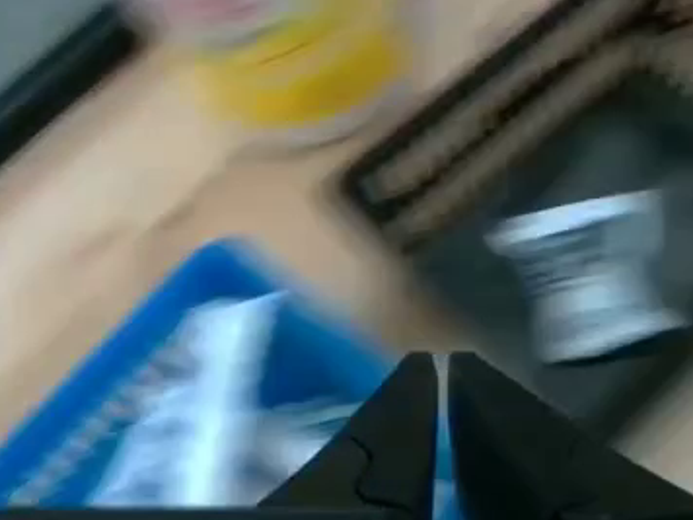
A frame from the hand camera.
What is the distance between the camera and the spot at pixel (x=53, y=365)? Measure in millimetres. 257 millimetres
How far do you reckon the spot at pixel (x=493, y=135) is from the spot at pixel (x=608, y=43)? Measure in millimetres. 59 millimetres
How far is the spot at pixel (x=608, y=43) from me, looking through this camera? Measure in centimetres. 23.2 centimetres
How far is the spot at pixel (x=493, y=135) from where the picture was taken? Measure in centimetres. 22.4 centimetres
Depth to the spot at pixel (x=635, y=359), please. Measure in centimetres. 19.9 centimetres
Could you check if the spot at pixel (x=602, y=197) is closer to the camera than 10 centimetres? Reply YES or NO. NO
